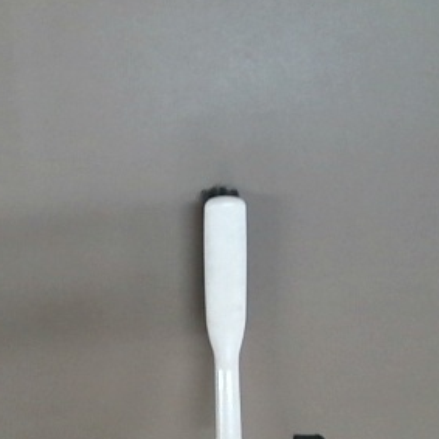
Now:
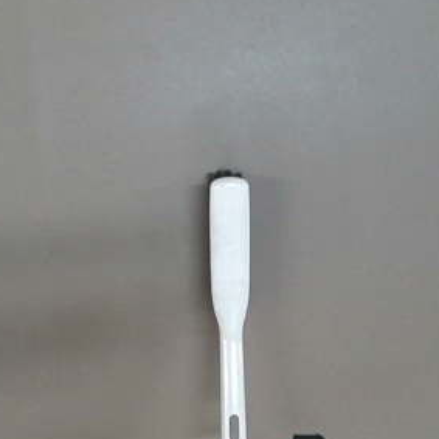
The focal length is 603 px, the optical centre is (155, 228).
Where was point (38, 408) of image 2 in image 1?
[22, 437]
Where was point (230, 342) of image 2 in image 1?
[225, 371]
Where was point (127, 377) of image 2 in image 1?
[117, 404]
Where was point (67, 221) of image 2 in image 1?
[52, 240]
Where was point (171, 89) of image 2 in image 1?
[162, 100]
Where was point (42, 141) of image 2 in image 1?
[25, 156]
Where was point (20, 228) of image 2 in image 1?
[2, 248]
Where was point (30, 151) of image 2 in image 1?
[12, 166]
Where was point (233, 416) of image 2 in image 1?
out of view
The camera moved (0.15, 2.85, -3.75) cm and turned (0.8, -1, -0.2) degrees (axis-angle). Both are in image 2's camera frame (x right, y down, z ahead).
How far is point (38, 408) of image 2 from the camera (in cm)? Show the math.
In image 1: (22, 437)
Lens distortion: small
With the camera's turn undone = (22, 437) rotated by (-0.8, 1, 0.2) degrees = (32, 445)
Disparity in y = 445 − 408 = 37 px
Pixels from centre = 445 − 228 = 217 px
Depth = (focal length × move down − pixels from centre × move ahead) / disparity = (603 × 2.85 − 217 × (-3.75)) / 37 = (1718.55 − (-813.75)) / 37 = 2532.3 / 37 = 68.4 cm
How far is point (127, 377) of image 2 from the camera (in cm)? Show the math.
In image 1: (117, 404)
Lens distortion: small
With the camera's turn undone = (117, 404) rotated by (-0.8, 1, 0.2) degrees = (127, 413)
Disparity in y = 413 − 377 = 36 px
Pixels from centre = 413 − 228 = 185 px
Depth = (focal length × move down − pixels from centre × move ahead) / disparity = (603 × 2.85 − 185 × (-3.75)) / 36 = (1718.55 − (-693.75)) / 36 = 2412.3 / 36 = 67.0 cm
